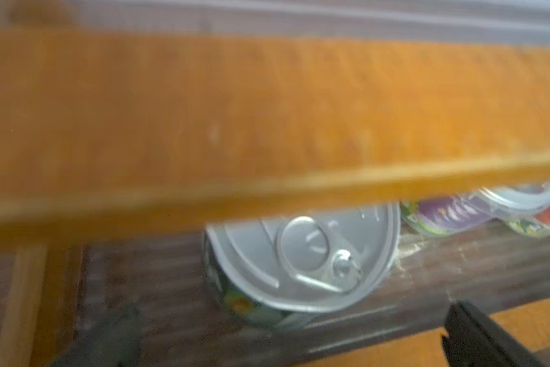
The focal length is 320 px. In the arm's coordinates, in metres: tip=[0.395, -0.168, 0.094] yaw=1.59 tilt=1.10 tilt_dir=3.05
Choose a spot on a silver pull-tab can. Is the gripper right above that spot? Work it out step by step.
Silver pull-tab can: at (303, 261)
Where the gripper would land: (289, 319)
Gap right in the picture ≈ 0.006 m
Gap up in the picture ≈ 0.018 m
Picture right, in the arm's axes = (cos(yaw), sin(yaw)) = (cos(1.59), sin(1.59)) = (-0.019, 1.000)
Picture up, in the arm's axes = (-sin(yaw), cos(yaw)) = (-1.000, -0.019)
Move = gap right * picture right + gap up * picture up = 0.006 * (-0.019, 1.000) + 0.018 * (-1.000, -0.019) = (-0.018, 0.006) m
New position = tip + move = (0.395, -0.168) + (-0.018, 0.006) = (0.377, -0.162) m
Length of the move = sqrt((-0.018)^2 + 0.006^2) = 0.019 m
Lined up (within 0.02 m)? 0.019 < 0.02, so yes
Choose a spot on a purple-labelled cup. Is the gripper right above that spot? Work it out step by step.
Purple-labelled cup: at (446, 212)
Where the gripper would land: (289, 319)
Gap right in the picture ≈ 0.089 m
Gap up in the picture ≈ 0.052 m
Picture right, in the arm's axes = (cos(yaw), sin(yaw)) = (cos(1.59), sin(1.59)) = (-0.019, 1.000)
Picture up, in the arm's axes = (-sin(yaw), cos(yaw)) = (-1.000, -0.019)
Move = gap right * picture right + gap up * picture up = 0.089 * (-0.019, 1.000) + 0.052 * (-1.000, -0.019) = (-0.054, 0.088) m
New position = tip + move = (0.395, -0.168) + (-0.054, 0.088) = (0.341, -0.080) m
Length of the move = sqrt((-0.054)^2 + 0.088^2) = 0.103 m
Lined up (within 0.02 m)? 0.103 >= 0.02, so no
